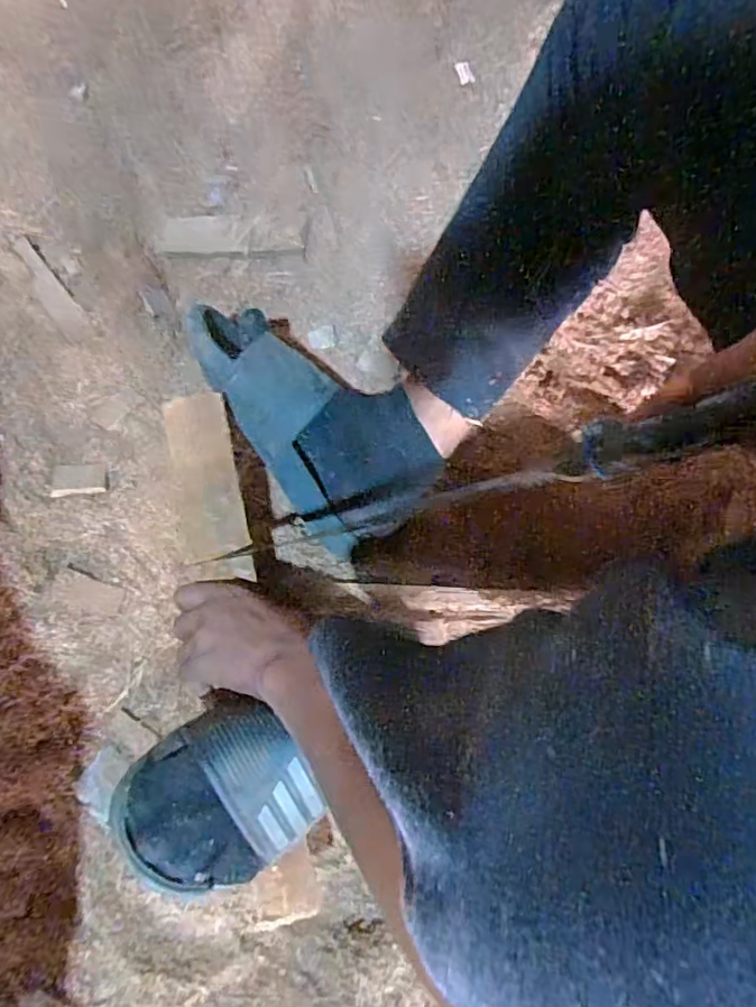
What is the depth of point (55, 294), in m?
0.697
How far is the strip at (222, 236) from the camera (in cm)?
71.9
